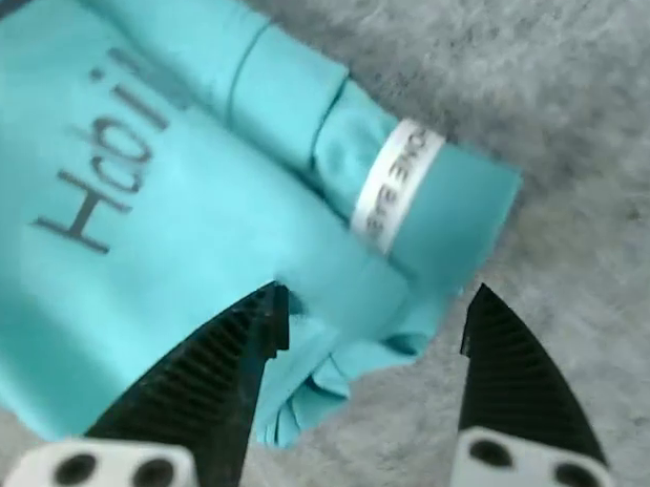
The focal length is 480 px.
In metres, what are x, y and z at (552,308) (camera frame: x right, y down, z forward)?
(0.068, 0.019, 0.145)

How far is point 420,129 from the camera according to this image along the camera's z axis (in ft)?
0.368

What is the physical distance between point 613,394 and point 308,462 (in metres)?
0.120

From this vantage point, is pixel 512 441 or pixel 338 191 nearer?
pixel 512 441

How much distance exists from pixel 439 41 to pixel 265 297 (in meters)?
0.074

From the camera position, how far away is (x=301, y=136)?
11.9cm

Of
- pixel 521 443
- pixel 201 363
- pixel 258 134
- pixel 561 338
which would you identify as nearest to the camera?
pixel 521 443

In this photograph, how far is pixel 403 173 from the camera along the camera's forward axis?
0.116 meters

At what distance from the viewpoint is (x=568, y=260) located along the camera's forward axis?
13.6 centimetres

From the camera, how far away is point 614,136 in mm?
114

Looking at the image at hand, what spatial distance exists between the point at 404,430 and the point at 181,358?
114mm

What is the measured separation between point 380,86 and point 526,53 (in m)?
0.032

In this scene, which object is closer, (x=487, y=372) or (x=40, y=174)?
(x=487, y=372)

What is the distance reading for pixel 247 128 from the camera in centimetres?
12.2

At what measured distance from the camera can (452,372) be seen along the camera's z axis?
16.2cm

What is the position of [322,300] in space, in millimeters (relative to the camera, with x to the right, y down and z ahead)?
(-1, 16, 134)

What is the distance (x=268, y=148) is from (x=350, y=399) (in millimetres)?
100

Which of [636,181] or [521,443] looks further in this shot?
[636,181]

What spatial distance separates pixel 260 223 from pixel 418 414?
9.8cm

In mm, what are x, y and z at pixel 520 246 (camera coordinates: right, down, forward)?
(54, 1, 134)

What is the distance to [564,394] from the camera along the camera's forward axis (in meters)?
0.089

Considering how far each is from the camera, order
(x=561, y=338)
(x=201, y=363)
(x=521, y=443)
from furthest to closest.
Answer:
(x=561, y=338) > (x=201, y=363) > (x=521, y=443)

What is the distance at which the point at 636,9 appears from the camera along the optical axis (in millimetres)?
97
